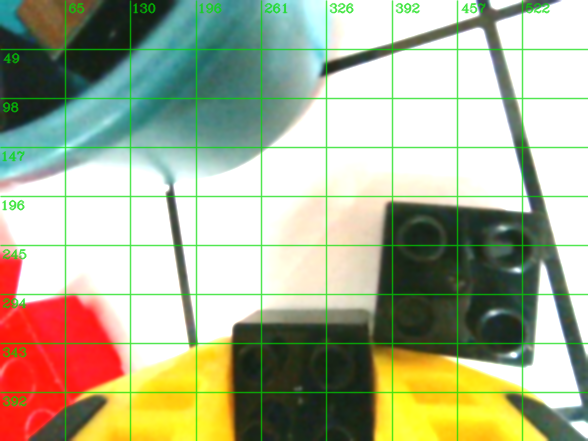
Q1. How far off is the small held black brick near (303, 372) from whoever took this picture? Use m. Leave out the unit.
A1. 0.083

